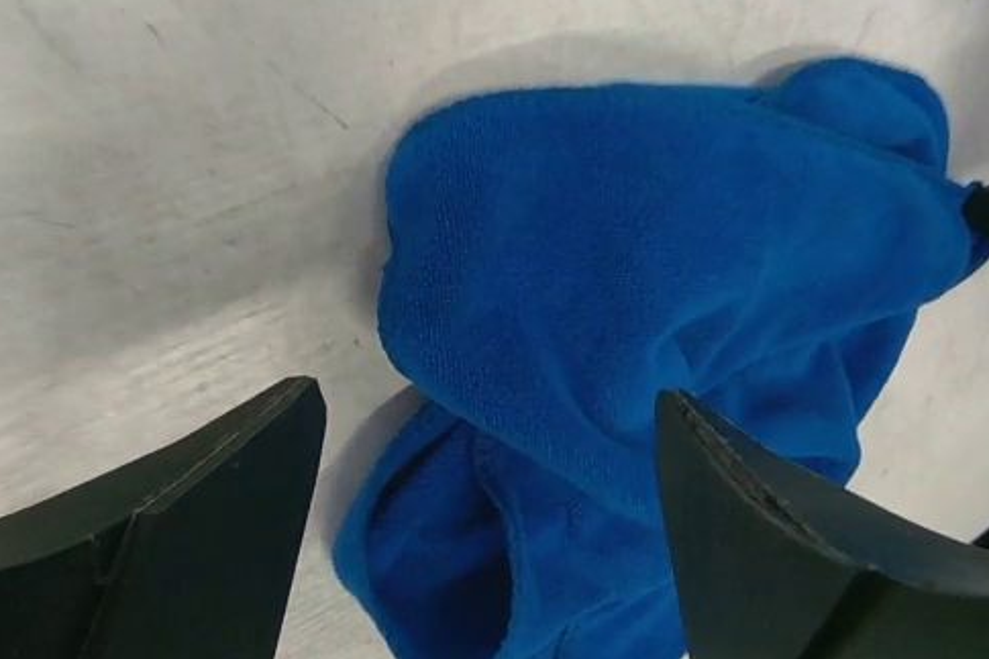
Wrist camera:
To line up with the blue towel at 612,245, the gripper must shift right.
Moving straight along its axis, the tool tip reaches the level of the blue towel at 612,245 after 6.4 cm.
